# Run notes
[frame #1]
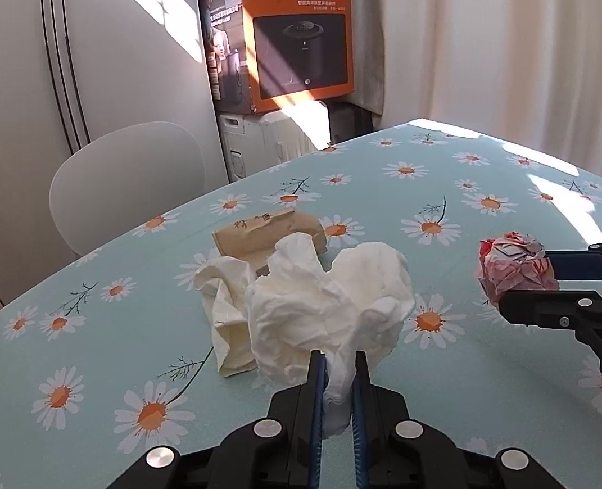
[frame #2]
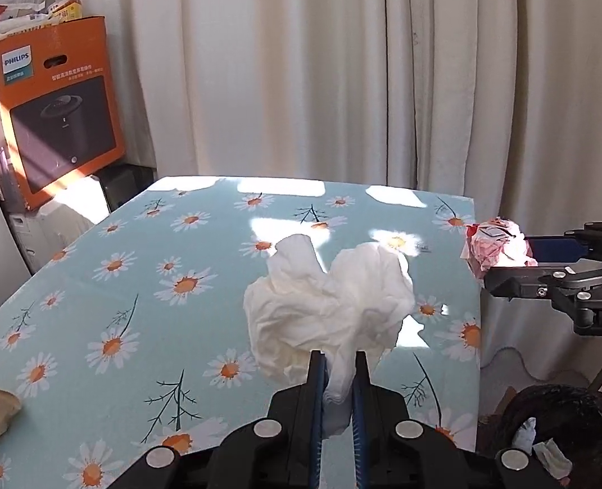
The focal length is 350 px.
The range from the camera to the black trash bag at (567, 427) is 17 in.
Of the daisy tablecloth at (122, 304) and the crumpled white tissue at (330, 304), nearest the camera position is the crumpled white tissue.
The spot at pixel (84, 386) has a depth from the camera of 10 in.
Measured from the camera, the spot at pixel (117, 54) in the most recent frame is 38 in away.
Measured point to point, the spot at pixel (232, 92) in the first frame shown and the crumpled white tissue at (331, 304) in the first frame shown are 43 in apart.
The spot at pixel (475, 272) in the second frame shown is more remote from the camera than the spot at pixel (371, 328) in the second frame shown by 3 in.
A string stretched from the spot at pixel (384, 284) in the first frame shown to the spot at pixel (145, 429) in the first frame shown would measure 7 in.
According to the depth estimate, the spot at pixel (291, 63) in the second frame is 29 in from the camera.
